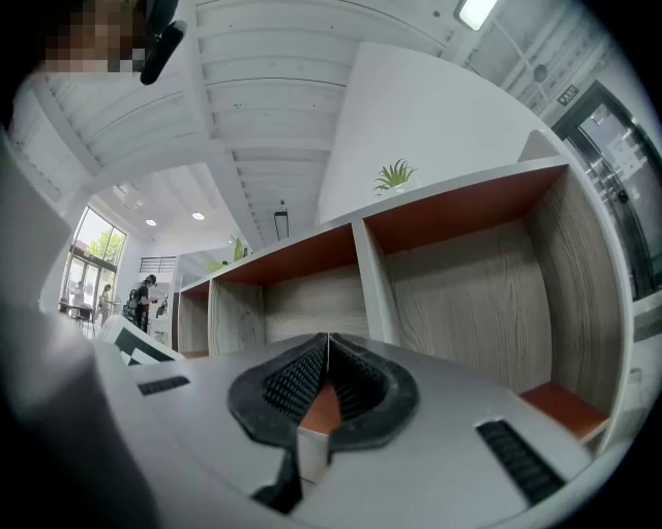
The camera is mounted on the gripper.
Query: From this vantage point, how far off is the surface at <331, 158>?
Result: Estimated at 146.9cm.
Query: How far into the scene is the surface at <355, 305>, counting from the camera?
Result: Roughly 25.7cm from the viewpoint.
Query: How far are the surface at <326, 338> and the surface at <280, 229> from each other?
Result: The distance is about 243.8cm.
